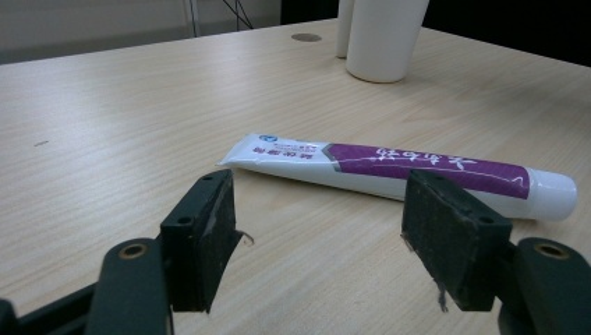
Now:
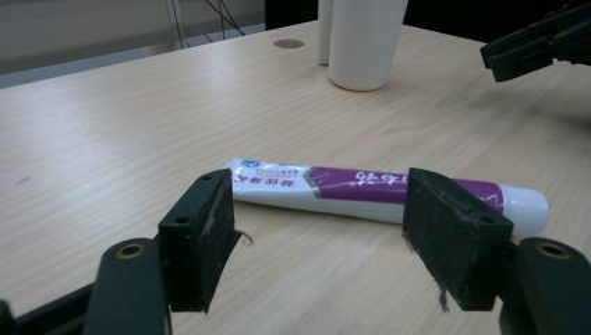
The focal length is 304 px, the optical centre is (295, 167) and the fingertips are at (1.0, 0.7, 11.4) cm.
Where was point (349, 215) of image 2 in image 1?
[368, 193]
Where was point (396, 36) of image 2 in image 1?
[414, 37]
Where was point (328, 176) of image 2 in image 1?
[348, 152]
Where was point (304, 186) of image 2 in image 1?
[323, 159]
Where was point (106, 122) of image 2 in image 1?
[124, 96]
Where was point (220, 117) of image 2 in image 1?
[238, 98]
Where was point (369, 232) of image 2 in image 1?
[388, 210]
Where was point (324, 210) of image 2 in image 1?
[342, 185]
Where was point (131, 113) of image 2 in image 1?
[149, 90]
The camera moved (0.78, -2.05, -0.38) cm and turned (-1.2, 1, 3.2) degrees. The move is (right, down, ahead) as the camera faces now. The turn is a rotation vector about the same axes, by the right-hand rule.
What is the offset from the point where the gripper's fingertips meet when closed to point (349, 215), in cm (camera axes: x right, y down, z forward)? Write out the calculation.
Same point in image 1: (368, 193)
Lens distortion: small
Corrected for the turn = (368, 193) rotated by (1.2, -1, -3.2) degrees = (363, 183)
Disparity in y = 183 − 215 = -32 px
Pixels from centre = 183 − 167 = 16 px
Depth = (focal length × move down − pixels from centre × move ahead) ÷ disparity = (304 × (-2.05) − 16 × (-0.38)) ÷ (-32) = (-623.2 − (-6.08)) ÷ (-32) = -617.12 ÷ (-32) = 19.3 cm
Right of the camera = (x − centre x) × depth ÷ focal length = (349 − 295) × 19.3 ÷ 304 = 3.4 cm
Down from the camera = (y − centre y) × depth ÷ focal length = (215 − 167) × 19.3 ÷ 304 = 3.0 cm
From the fingertips = (right, down, depth) − fingertips = (3.4, 3.0, 19.3) − (1.0, 0.7, 11.4) = (2.4, 2.3, 7.9) cm
If I closed now, would that point be between the fingertips? no
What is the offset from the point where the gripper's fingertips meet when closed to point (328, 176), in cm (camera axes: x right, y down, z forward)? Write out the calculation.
Same point in image 1: (348, 152)
Lens distortion: small
Corrected for the turn = (348, 152) rotated by (1.2, -1, -3.2) degrees = (342, 143)
Disparity in y = 143 − 176 = -33 px
Pixels from centre = 143 − 167 = -24 px
Depth = (focal length × move down − pixels from centre × move ahead) ÷ disparity = (304 × (-2.05) − (-24) × (-0.38)) ÷ (-33) = (-623.2 − 9.12) ÷ (-33) = -632.32 ÷ (-33) = 19.2 cm
Right of the camera = (x − centre x) × depth ÷ focal length = (328 − 295) × 19.2 ÷ 304 = 2.1 cm
Down from the camera = (y − centre y) × depth ÷ focal length = (176 − 167) × 19.2 ÷ 304 = 0.6 cm
From the fingertips = (right, down, depth) − fingertips = (2.1, 0.6, 19.2) − (1.0, 0.7, 11.4) = (1.1, -0.1, 7.8) cm
If I closed now, would that point be between the fingertips? no
